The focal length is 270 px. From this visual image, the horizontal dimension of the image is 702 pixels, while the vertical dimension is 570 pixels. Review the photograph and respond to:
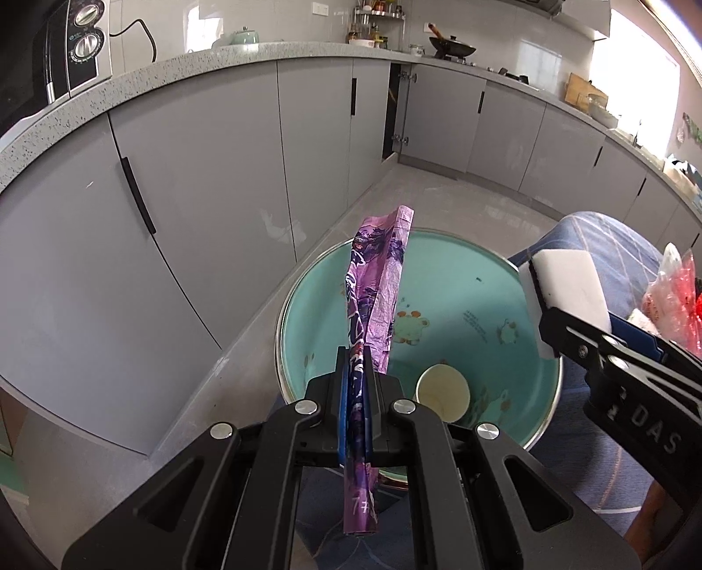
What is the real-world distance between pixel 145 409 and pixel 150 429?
3.22 inches

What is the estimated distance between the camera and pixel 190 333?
55.2cm

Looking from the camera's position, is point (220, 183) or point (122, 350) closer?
point (122, 350)

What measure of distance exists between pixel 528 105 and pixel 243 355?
1.841 meters

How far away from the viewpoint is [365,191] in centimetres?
132.3

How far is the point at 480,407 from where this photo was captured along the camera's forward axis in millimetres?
248

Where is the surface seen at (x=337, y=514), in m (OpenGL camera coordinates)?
(-0.017, -0.290, -0.258)

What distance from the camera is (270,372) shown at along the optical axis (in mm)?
725

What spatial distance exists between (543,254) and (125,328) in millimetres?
582

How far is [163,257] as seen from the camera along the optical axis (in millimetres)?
418

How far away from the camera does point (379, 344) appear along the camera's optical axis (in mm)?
139

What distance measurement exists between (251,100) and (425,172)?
1.442 meters

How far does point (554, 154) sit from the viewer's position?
1.138 metres

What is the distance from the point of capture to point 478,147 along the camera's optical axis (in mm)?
1382

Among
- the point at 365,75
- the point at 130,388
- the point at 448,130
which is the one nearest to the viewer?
the point at 130,388

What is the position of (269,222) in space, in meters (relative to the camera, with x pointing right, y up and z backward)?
(-0.222, 0.179, -0.696)

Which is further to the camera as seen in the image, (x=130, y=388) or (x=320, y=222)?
(x=320, y=222)
